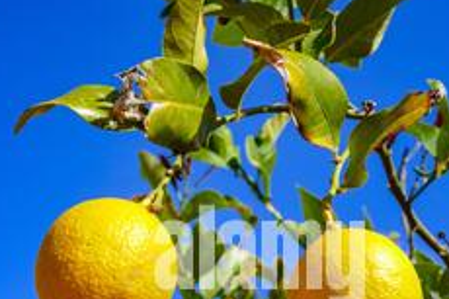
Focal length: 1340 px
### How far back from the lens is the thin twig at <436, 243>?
774 mm from the camera.

